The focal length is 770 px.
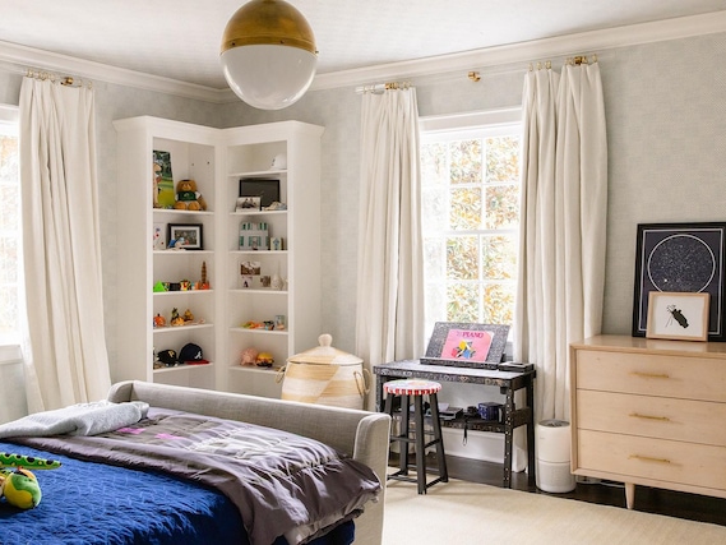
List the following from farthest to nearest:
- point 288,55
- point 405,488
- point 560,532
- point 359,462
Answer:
point 405,488
point 560,532
point 359,462
point 288,55

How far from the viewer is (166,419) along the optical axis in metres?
3.18

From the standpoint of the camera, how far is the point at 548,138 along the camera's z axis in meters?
4.66

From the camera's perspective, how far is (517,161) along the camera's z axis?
16.4ft

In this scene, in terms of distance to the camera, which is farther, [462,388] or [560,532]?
[462,388]

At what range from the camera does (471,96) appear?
5.05 meters

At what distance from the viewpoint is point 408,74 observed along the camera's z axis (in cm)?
526

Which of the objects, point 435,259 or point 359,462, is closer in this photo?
point 359,462

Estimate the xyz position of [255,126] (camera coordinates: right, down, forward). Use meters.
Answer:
(-0.78, -1.06, 5.63)

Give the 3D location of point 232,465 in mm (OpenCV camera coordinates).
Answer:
(-423, 627, 2518)

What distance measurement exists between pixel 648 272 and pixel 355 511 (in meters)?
2.45

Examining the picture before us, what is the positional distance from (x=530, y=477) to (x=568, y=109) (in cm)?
220

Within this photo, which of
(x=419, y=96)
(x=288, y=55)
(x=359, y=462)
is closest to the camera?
(x=288, y=55)

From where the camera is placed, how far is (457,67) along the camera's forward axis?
16.6 ft

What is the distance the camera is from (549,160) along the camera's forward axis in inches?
182

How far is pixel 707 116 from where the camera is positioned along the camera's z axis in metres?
4.24

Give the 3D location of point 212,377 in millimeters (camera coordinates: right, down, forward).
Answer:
(-1147, 797, 5901)

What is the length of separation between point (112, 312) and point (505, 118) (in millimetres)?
2982

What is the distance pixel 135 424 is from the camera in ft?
10.3

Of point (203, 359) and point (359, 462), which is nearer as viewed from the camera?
point (359, 462)

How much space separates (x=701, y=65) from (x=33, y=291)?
414 cm

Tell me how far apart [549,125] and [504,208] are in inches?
25.6

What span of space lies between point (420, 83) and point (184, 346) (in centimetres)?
261
